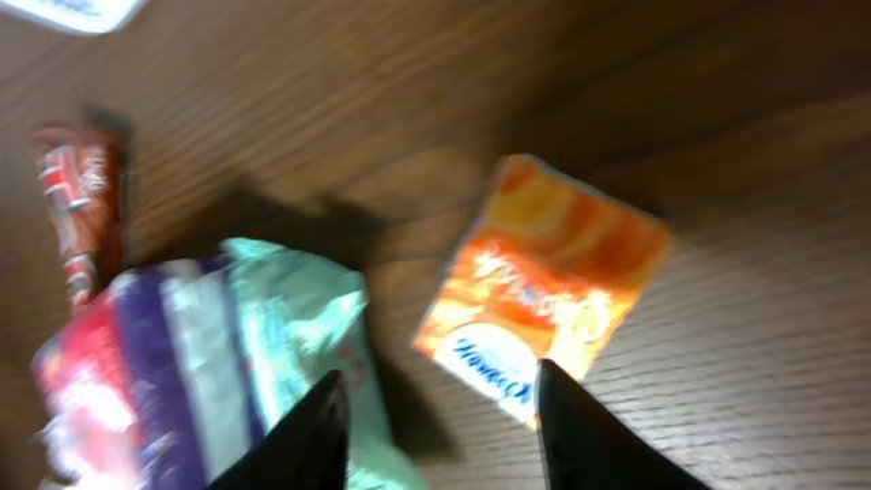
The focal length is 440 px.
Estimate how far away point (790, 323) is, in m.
0.13
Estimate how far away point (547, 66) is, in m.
0.15
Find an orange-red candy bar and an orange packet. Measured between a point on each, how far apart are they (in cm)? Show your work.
Orange-red candy bar: pixel (79, 150), depth: about 22.9 cm
Orange packet: pixel (561, 253), depth: about 12.5 cm
Difference in the image plane: about 22.7 cm
Depth difference = 22.9 - 12.5 = 10.4 cm
Total distance = sqrt(difference in the image plane^2 + depth difference^2) = sqrt(22.7^2 + 10.4^2) = 25.0 cm
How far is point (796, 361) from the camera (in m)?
0.13
